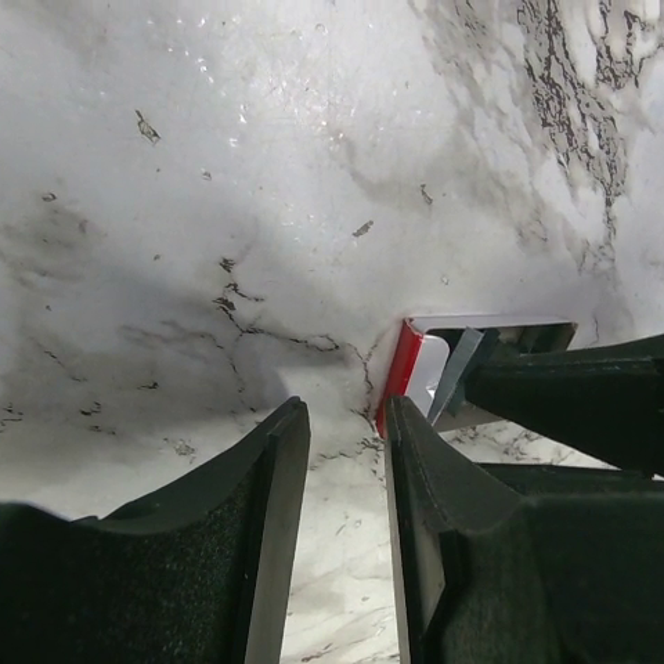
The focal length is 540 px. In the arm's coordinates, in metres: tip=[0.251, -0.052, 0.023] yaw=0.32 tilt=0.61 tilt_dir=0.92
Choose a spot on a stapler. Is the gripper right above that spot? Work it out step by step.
Stapler: pixel (411, 371)
Going straight down, the gripper lands at: (326, 384)
Gap right in the picture: about 0.023 m
Gap up in the picture: about 0.003 m
Picture right, in the arm's axes = (cos(yaw), sin(yaw)) = (cos(0.32), sin(0.32)) = (0.949, 0.315)
Picture up, in the arm's axes = (-sin(yaw), cos(yaw)) = (-0.315, 0.949)
Move = gap right * picture right + gap up * picture up = 0.023 * (0.949, 0.315) + 0.003 * (-0.315, 0.949) = (0.021, 0.010) m
Goal = tip + move = (0.251, -0.052) + (0.021, 0.010) = (0.272, -0.042) m
Distance to move = sqrt(0.021^2 + 0.010^2) = 0.023 m
Lined up (within 0.02 m)? 0.023 >= 0.02, so no
